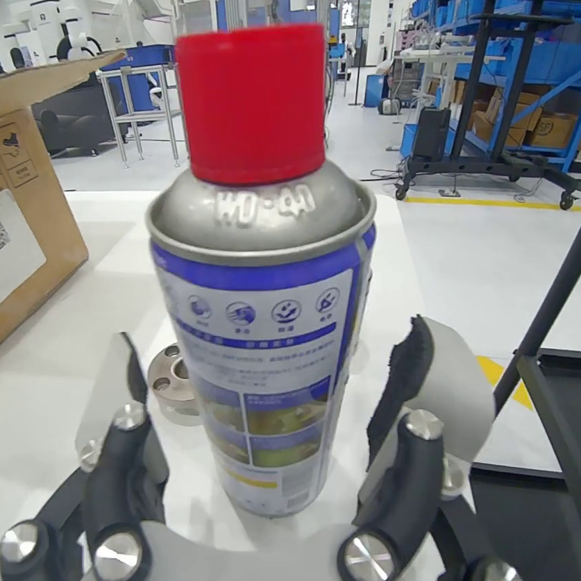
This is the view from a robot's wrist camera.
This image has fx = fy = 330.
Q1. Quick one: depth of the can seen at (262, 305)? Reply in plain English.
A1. The camera is separated from the can seen at (262, 305) by 77 mm.

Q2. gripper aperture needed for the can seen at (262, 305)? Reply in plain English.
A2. The true width of the can seen at (262, 305) is 54 mm.

